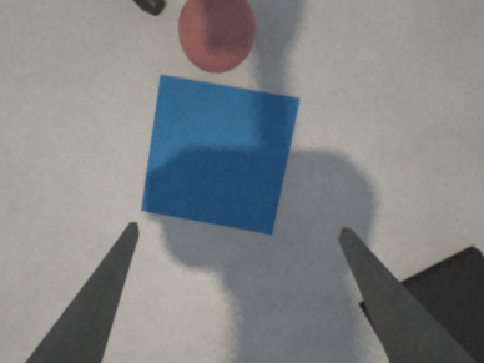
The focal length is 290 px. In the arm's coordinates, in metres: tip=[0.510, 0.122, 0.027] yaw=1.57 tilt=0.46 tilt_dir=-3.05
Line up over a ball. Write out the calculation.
Ball: at (217, 29)
Where the gripper would land: (235, 203)
Gap right in the image ~ -0.012 m
Gap up in the image ~ 0.085 m
Image right, in the arm's axes = (cos(yaw), sin(yaw)) = (cos(1.57), sin(1.57)) = (0.001, 1.000)
Image up, in the arm's axes = (-sin(yaw), cos(yaw)) = (-1.000, 0.001)
Move = gap right * image right + gap up * image up = -0.012 * (0.001, 1.000) + 0.085 * (-1.000, 0.001) = (-0.085, -0.012) m
Target = tip + move = (0.510, 0.122) + (-0.085, -0.012) = (0.425, 0.110) m
Distance to move = sqrt((-0.085)**2 + (-0.012)**2) = 0.086 m
Lined up before the move (within 0.02 m)? 0.086 >= 0.02, so no
